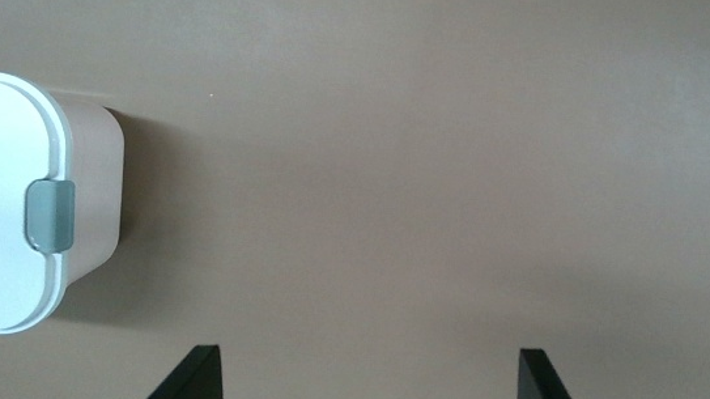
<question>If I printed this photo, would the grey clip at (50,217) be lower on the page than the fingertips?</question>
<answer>no</answer>
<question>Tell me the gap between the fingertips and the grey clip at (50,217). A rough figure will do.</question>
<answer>about 42 cm</answer>
